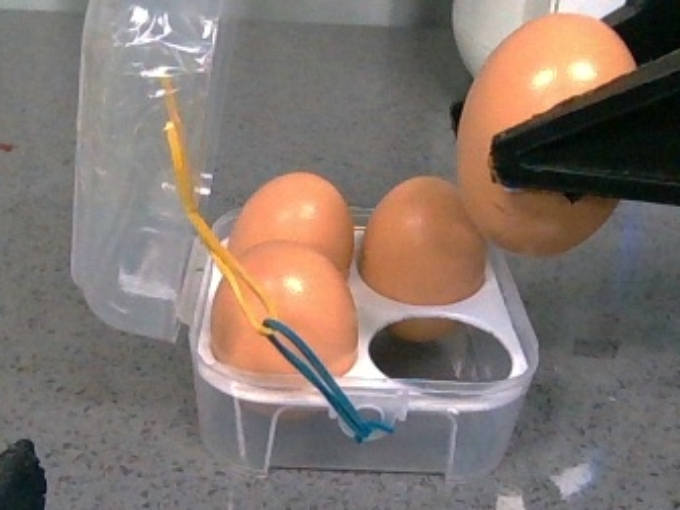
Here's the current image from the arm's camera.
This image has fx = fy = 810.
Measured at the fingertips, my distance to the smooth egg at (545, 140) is 8.6 centimeters.
